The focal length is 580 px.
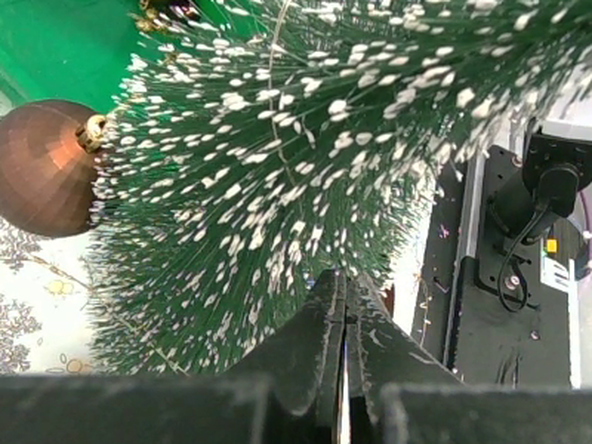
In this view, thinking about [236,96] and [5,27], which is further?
[5,27]

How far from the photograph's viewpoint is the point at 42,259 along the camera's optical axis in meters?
0.433

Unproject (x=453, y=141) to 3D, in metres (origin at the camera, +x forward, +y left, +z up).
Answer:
(0.133, -0.037, 0.019)

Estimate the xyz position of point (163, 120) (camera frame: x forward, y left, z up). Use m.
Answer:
(0.170, 0.038, 0.029)

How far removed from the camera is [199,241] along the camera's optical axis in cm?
17.8

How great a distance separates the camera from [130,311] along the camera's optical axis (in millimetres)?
205

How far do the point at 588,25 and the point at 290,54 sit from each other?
0.067m

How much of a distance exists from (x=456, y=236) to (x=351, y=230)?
0.443 metres

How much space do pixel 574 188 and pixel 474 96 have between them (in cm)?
42.2

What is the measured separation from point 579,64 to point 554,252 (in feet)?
1.739

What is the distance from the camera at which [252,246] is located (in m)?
0.168

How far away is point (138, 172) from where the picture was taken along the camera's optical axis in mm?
181

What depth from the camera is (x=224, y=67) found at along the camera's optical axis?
0.508 ft

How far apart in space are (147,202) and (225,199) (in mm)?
29

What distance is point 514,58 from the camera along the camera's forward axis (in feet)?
0.377

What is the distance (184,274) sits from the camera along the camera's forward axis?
18.6 centimetres

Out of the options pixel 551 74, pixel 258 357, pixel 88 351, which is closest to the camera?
pixel 258 357

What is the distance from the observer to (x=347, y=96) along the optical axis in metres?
0.134

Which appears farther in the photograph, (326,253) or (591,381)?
(591,381)

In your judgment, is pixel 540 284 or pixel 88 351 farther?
pixel 540 284

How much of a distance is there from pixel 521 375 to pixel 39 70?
19.77 inches

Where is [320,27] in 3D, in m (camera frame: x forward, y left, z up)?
(0.136, -0.006, 0.046)

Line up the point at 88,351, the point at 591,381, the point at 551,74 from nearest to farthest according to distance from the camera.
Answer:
1. the point at 551,74
2. the point at 88,351
3. the point at 591,381
